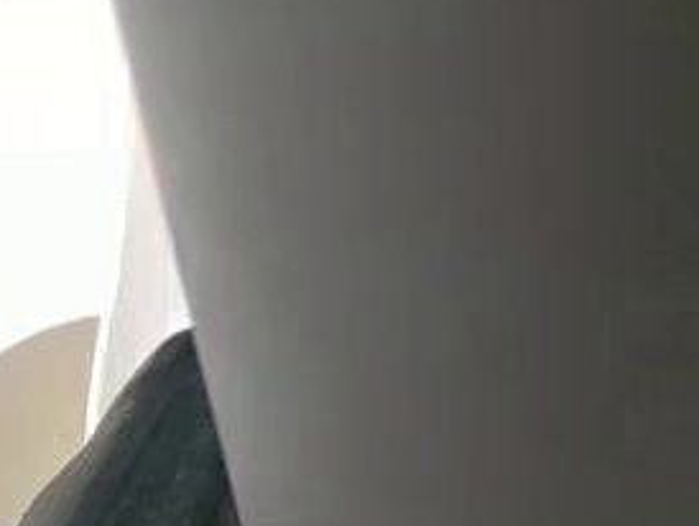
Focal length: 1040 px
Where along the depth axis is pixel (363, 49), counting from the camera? about 5.0 centimeters
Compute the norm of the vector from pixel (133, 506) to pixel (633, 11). about 4.1 centimeters
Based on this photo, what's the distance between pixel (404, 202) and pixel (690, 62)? about 1.6 centimeters
